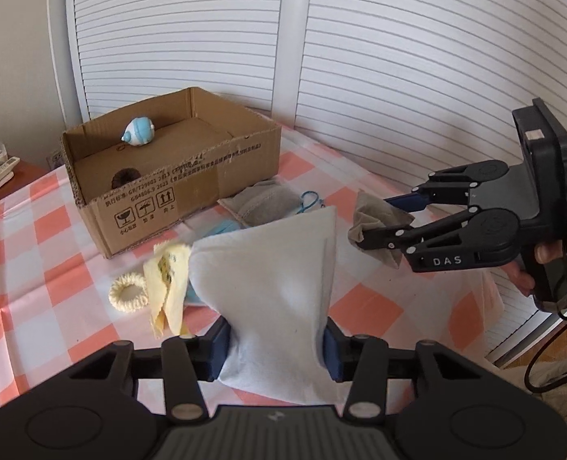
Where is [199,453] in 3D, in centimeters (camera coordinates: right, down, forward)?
(-1.5, 4.0, 4.2)

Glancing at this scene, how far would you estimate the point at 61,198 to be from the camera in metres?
0.350

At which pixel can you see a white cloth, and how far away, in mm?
[271, 287], 122 mm

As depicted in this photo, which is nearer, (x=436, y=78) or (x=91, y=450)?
(x=91, y=450)

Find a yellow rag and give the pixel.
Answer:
(167, 278)

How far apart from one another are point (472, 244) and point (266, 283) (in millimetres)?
136

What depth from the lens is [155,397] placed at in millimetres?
192

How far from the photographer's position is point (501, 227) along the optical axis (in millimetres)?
162

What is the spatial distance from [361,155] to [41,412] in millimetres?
579

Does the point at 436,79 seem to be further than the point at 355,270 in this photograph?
Yes

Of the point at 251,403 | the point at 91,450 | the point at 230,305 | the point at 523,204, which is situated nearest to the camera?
the point at 91,450

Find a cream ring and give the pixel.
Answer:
(128,293)

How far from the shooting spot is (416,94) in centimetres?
43.5

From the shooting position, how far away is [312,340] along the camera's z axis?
115mm

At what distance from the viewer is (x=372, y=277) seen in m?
0.298

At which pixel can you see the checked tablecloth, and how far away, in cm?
(16, 238), 28.5 cm

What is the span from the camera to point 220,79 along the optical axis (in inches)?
23.41

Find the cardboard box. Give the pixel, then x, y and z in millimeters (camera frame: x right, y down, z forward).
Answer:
(182,181), at (-103, -51, 296)

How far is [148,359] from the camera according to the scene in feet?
0.274

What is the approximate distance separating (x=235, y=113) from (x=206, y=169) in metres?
0.149

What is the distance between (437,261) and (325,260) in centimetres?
10.8

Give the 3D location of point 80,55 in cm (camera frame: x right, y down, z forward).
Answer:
(-62.9, -56.5, 67.0)
